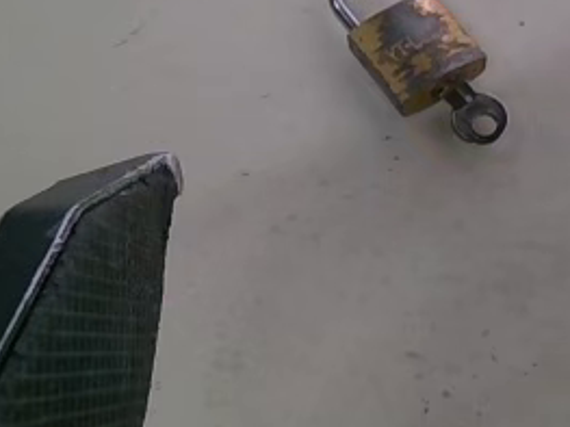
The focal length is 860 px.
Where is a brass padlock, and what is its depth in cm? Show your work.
Pixel: (410, 48)
Endpoints: (380, 86), (458, 24)
Size in the image = √((458 - 380)² + (86 - 24)²) = 100 px
True size ≈ 2.3 cm
Distance = focal length × true size / size in the image = 860 × 2.3 / 100 = 19.8 cm
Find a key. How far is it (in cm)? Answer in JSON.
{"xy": [471, 113], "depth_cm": 19.3}
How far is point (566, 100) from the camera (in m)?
0.197
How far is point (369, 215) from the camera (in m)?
0.184
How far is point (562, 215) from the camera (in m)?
0.182
